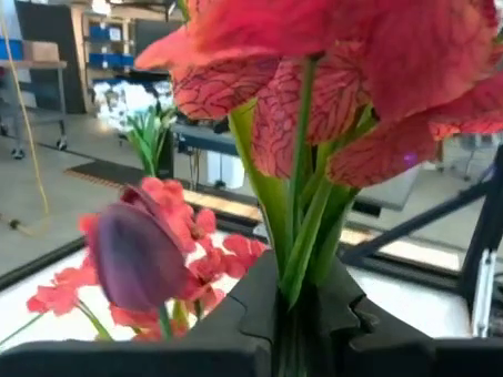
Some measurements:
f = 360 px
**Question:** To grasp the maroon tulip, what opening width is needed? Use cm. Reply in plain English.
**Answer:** Probably around 3.2 centimeters.

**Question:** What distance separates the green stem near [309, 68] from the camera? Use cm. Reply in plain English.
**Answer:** Roughly 7.1 centimeters.

